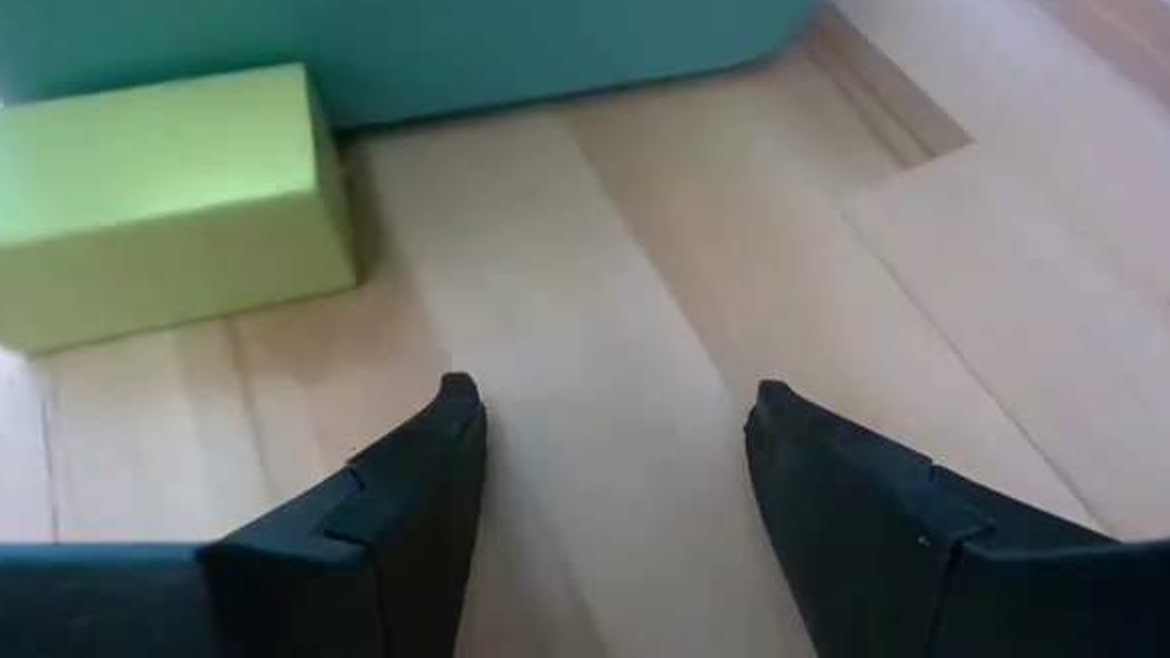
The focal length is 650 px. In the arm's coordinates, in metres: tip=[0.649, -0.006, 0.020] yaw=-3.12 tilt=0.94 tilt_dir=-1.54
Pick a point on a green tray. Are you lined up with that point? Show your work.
Green tray: pixel (409, 19)
Spot straight below the gripper: (613, 417)
Gap right in the picture ≈ -0.034 m
Gap up in the picture ≈ 0.057 m
Picture right, in the arm's axes = (cos(yaw), sin(yaw)) = (cos(-3.12), sin(-3.12)) = (-1.000, -0.022)
Picture up, in the arm's axes = (-sin(yaw), cos(yaw)) = (0.022, -1.000)
Move = gap right × picture right + gap up × picture up = -0.034 × (-1.000, -0.022) + 0.057 × (0.022, -1.000) = (0.035, -0.056) m
New position = tip + move = (0.649, -0.006) + (0.035, -0.056) = (0.684, -0.062) m
Distance to move = √(0.035² + (-0.056)²) = 0.066 m
Lined up (within 0.02 m)? 0.066 ≥ 0.02, so no
